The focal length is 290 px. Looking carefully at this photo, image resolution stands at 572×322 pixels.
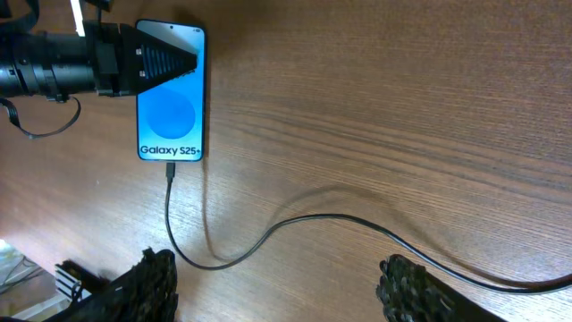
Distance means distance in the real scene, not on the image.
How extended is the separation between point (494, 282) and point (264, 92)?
273 mm

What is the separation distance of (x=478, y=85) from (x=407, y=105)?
5.3 cm

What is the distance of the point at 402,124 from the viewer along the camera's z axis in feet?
0.83

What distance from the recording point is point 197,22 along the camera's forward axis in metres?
0.35

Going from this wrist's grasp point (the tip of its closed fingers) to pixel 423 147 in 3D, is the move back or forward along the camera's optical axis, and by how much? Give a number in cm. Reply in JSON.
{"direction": "forward", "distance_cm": 15.4}

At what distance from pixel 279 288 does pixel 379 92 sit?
0.24 meters

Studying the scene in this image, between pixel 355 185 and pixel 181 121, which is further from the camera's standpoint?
pixel 181 121

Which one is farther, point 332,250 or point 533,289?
point 332,250

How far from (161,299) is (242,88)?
0.898ft

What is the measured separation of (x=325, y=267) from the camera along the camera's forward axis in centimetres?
30.9

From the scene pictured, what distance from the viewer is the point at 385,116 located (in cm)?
26.1

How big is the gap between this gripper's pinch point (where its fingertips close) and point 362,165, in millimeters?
198

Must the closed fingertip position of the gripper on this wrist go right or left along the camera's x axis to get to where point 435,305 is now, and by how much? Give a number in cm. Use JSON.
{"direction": "right", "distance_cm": 3.5}

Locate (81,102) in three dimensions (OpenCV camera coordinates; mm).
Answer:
(-341, -98, 486)

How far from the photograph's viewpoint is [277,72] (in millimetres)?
305

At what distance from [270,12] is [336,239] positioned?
24.4 cm

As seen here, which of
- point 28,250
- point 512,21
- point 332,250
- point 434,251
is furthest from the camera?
point 28,250

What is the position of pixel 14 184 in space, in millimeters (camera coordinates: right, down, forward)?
(-613, 56, 656)

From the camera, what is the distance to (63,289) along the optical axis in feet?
1.82

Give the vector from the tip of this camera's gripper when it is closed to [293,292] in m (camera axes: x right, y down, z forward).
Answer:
(0.012, 0.117, 0.238)

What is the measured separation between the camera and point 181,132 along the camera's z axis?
1.168 feet

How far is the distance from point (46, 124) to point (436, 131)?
2.185ft

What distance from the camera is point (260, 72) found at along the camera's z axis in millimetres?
315

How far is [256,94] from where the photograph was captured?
1.054 feet

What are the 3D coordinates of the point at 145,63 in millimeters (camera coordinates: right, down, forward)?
(-138, -97, 287)

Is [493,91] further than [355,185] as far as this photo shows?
No

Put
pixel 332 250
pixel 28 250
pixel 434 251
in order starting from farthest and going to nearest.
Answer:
pixel 28 250 > pixel 332 250 > pixel 434 251
